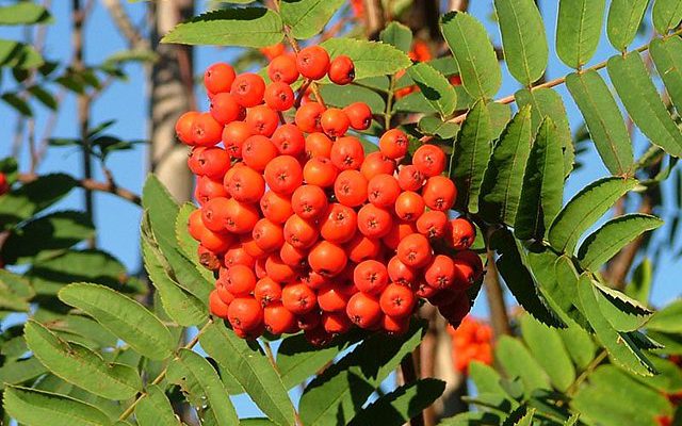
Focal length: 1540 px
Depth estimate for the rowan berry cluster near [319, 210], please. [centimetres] 44.1 cm
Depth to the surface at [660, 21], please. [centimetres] 47.7 cm
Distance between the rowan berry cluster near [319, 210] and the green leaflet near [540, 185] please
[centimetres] 6.4 cm
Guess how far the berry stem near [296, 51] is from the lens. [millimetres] 485 mm
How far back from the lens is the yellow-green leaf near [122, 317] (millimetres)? 488 mm
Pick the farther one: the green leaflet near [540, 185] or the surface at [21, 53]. the surface at [21, 53]
